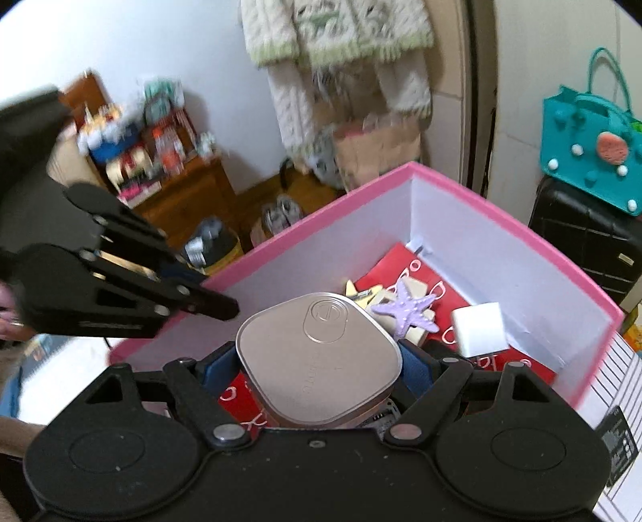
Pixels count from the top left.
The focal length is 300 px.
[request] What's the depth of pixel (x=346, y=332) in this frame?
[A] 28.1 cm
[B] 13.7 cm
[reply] B
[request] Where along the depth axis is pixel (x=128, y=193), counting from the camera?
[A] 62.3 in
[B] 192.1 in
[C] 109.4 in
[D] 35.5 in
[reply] D
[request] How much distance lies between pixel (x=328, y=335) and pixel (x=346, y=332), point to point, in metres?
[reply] 0.008 m.
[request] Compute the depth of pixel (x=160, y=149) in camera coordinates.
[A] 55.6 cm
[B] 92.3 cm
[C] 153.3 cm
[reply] B
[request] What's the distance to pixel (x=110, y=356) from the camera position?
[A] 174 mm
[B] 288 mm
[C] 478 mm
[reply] A
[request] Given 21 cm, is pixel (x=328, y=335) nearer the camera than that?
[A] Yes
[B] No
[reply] A
